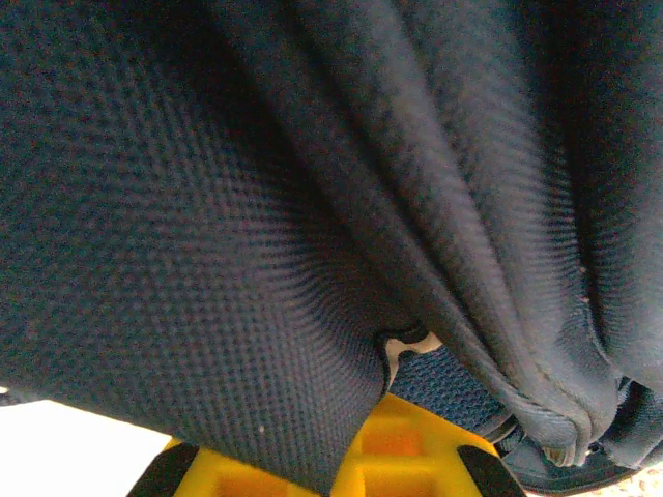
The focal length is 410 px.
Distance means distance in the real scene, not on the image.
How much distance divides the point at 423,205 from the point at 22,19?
0.05 m

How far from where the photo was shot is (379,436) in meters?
0.07

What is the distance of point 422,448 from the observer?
0.215ft

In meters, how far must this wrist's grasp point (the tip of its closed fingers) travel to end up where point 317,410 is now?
0.04

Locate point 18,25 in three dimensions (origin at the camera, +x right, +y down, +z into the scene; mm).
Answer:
(-28, -21, 37)

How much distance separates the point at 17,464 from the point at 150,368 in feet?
0.47

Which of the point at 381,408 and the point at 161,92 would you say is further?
the point at 381,408

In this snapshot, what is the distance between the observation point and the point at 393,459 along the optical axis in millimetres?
60

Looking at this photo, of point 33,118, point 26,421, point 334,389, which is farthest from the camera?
point 26,421

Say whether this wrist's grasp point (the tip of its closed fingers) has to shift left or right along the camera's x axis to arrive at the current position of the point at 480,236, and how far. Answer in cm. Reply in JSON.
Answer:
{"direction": "right", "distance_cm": 2.1}

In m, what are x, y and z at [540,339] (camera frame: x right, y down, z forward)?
(0.038, 0.015, 0.072)

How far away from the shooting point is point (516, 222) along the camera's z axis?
58 mm

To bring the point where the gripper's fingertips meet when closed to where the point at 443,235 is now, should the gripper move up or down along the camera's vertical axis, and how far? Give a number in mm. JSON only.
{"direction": "up", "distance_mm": 36}

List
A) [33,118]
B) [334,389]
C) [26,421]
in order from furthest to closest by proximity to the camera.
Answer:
1. [26,421]
2. [334,389]
3. [33,118]

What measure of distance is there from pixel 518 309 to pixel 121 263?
0.192 feet

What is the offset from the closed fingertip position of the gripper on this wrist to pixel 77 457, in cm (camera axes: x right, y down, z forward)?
(-9.5, 4.4, 5.9)

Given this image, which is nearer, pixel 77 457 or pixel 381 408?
pixel 381 408

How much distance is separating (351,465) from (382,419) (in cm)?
1.5

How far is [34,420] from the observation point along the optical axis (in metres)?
0.14

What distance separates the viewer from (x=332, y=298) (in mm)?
59

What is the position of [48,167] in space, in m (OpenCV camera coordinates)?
(-0.027, -0.008, 0.039)

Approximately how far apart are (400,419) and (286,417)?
1.10 inches

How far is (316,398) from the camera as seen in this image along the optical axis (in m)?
0.06

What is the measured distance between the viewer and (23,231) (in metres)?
0.04

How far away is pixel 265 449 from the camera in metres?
0.05
